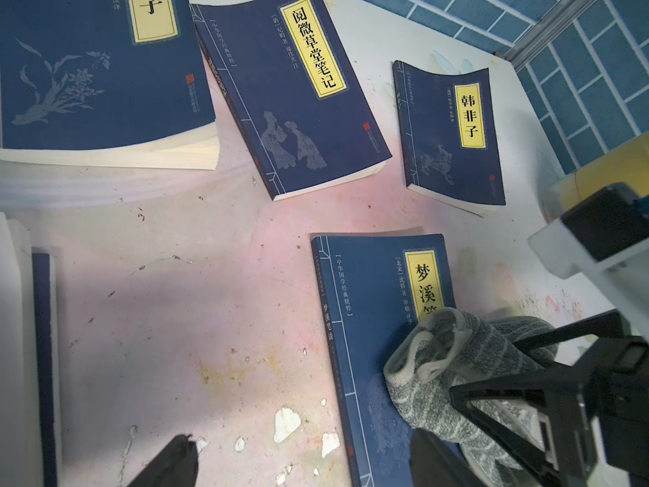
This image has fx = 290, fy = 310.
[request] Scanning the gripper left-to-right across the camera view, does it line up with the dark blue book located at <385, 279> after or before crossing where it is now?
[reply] After.
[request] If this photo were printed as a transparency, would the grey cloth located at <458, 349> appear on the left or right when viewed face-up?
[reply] Right.
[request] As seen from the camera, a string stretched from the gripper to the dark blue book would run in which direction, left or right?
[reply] Right.
